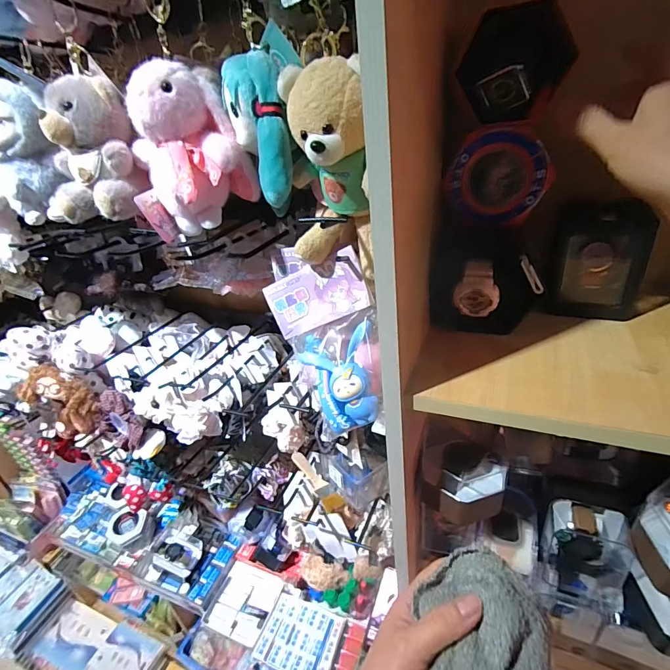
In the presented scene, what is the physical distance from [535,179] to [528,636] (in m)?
0.37

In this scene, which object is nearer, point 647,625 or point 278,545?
point 647,625

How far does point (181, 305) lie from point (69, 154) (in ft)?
1.30

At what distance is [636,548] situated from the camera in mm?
372

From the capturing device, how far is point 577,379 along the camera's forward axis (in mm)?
319

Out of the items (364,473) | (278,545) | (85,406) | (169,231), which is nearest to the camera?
(169,231)

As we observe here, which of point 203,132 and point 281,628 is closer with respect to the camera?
point 203,132

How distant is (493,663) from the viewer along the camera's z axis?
0.23m

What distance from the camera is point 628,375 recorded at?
317 mm

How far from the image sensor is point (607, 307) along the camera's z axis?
1.264 feet

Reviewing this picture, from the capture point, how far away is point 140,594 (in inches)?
42.69

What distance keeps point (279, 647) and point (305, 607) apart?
3.26 inches

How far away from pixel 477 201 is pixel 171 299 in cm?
61.2

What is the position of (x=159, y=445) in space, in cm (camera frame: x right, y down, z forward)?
(-29.2, 18.4, 64.4)

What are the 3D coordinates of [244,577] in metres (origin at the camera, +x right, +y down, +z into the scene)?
(-0.208, 0.556, 0.887)

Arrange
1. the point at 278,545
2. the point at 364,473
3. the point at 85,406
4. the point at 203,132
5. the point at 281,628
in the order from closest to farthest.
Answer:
the point at 203,132, the point at 364,473, the point at 85,406, the point at 281,628, the point at 278,545

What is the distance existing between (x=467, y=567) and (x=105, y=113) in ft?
1.64

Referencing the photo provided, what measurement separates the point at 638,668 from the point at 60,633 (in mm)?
1698

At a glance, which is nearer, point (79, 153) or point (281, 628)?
point (79, 153)

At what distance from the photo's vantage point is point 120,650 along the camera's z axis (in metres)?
1.25

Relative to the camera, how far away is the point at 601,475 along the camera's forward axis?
43.6 cm

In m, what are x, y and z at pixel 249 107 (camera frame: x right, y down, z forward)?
(-0.072, -0.193, 0.327)

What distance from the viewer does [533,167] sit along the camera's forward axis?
366 mm
